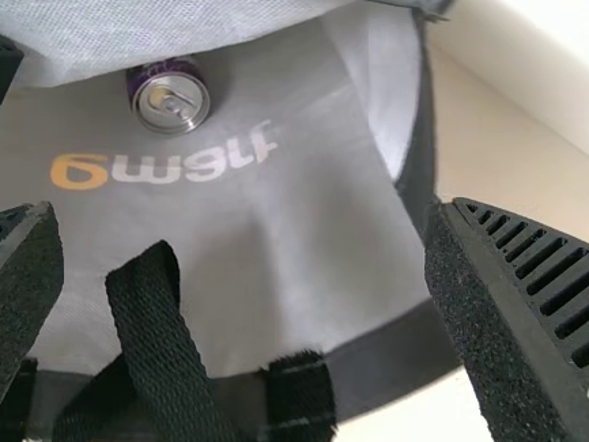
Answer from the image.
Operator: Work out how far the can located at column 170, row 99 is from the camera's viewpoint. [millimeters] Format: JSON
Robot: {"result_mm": 375}
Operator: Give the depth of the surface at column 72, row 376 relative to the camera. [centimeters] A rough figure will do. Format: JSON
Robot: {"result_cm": 21}
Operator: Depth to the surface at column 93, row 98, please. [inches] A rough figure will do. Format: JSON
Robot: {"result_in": 16}
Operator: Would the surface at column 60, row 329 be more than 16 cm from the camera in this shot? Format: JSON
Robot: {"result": true}
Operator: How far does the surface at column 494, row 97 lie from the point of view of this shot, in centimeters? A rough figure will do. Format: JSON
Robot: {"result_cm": 42}
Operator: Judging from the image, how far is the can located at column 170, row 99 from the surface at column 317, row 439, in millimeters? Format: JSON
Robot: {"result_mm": 258}
